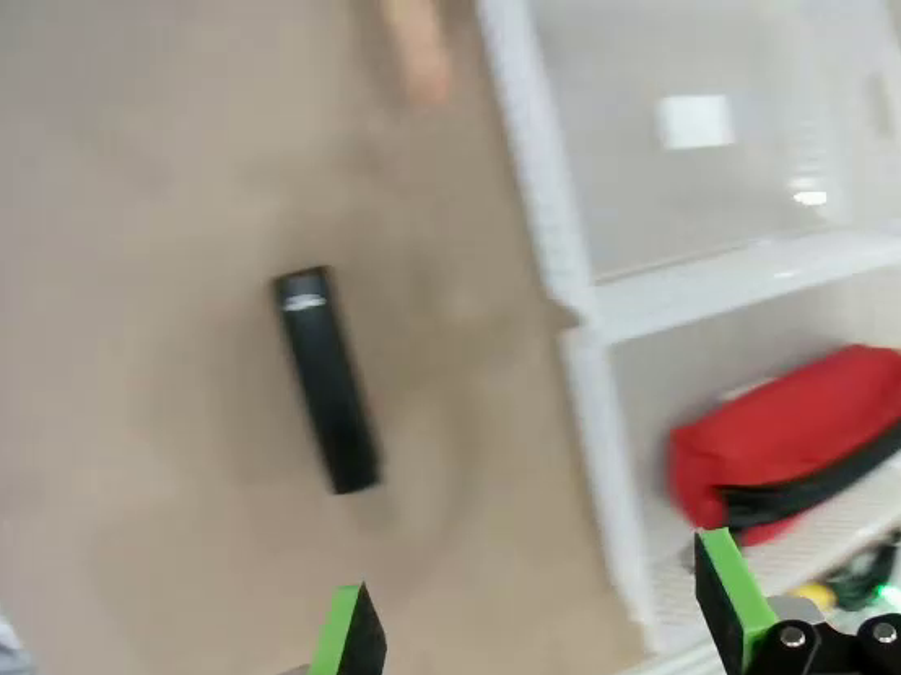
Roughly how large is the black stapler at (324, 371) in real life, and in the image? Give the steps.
Actual span ≈ 11.4 cm
Endpoints: (297, 272), (358, 491)
Span in pixels = √((358 - 297)² + (491 - 272)²) = 227 px
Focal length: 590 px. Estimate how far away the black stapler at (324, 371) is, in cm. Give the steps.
Depth = focal length · actual span / span in pixels = 590 · 11.4 / 227 = 29.6 cm
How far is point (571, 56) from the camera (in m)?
0.316
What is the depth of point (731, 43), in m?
0.344
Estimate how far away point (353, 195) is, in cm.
30.3
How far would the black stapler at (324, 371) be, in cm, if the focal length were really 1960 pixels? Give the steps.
Depth = focal length · actual span / span in pixels = 1960 · 11.4 / 227 = 98.4 cm
